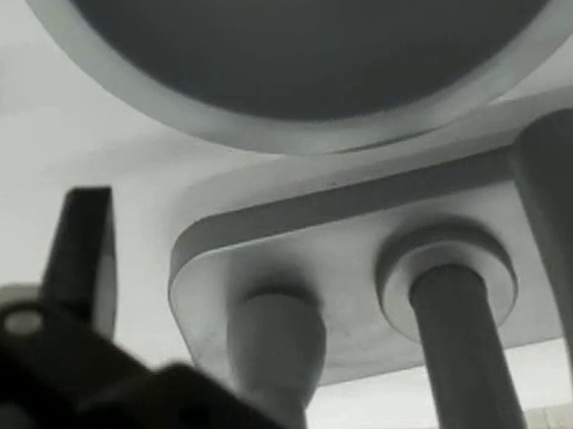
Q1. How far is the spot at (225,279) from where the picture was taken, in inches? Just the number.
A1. 11.2

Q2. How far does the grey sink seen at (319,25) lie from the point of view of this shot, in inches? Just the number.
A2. 10.1

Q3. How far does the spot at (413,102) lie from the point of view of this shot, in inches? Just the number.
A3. 10.4

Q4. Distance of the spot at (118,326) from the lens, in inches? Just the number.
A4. 12.3

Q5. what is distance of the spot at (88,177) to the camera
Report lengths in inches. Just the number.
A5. 11.2

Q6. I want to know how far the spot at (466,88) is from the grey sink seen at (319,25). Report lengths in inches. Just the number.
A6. 1.7

